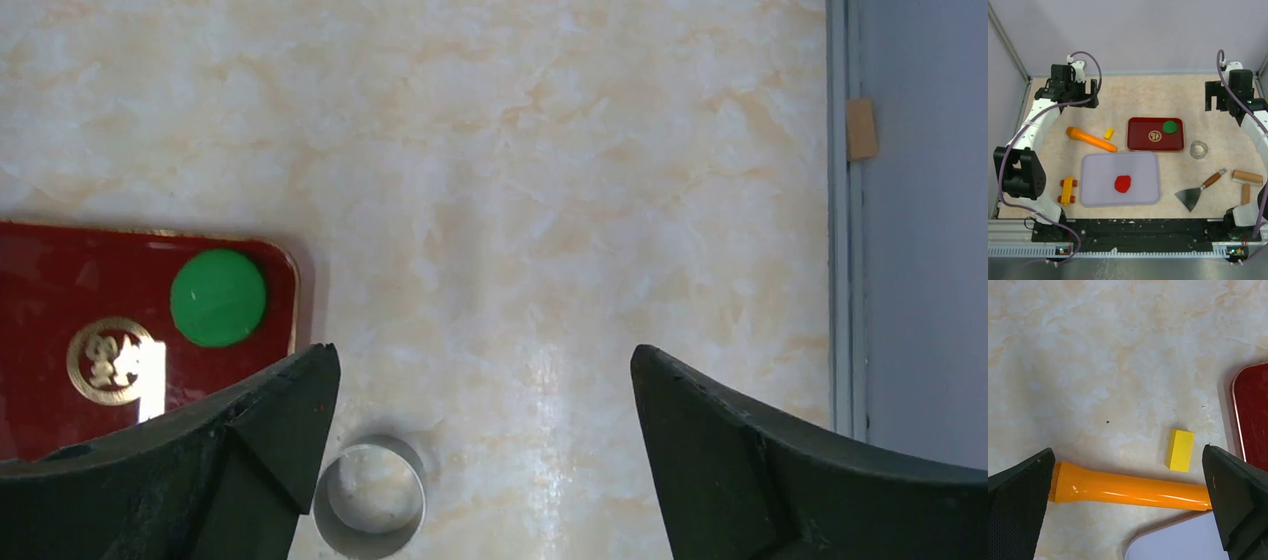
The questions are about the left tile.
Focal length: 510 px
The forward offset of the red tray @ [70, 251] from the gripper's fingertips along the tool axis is 14.7 cm.
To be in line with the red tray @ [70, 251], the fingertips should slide 27.3 cm to the left.
